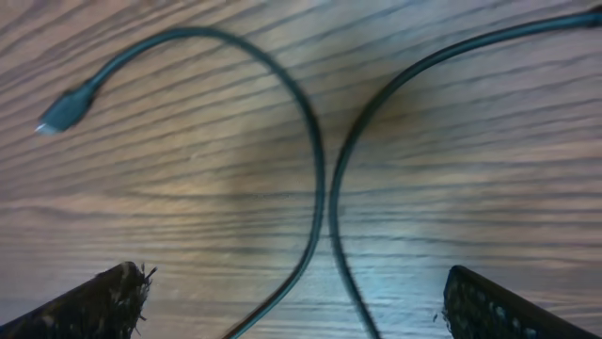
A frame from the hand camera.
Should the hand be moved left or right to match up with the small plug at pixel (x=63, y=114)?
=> Left
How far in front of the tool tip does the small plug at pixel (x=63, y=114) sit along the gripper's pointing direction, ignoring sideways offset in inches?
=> 3.3 inches
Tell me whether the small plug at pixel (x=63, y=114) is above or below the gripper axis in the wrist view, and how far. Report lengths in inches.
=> 1.2 inches up
